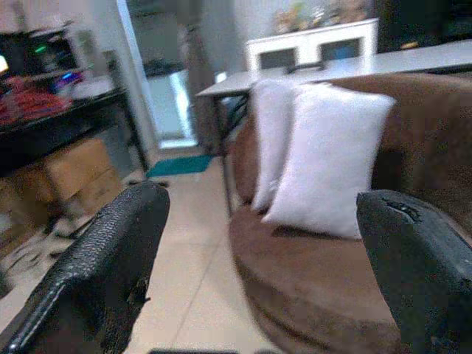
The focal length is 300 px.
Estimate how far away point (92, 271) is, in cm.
6.1
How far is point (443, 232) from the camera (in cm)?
6.7
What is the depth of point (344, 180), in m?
0.78
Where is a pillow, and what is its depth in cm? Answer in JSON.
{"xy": [338, 122], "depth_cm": 80.4}
